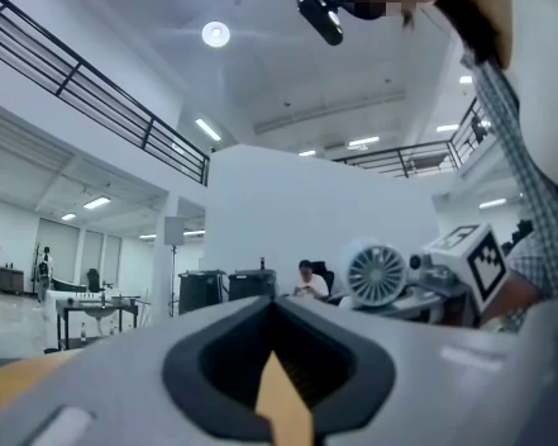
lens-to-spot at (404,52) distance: 9.3 feet
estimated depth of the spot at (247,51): 9.4 feet
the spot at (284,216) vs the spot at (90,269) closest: the spot at (284,216)
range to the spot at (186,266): 16.2 feet
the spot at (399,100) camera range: 13.9 feet
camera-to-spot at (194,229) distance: 15.9 feet
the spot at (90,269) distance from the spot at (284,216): 17.4 feet
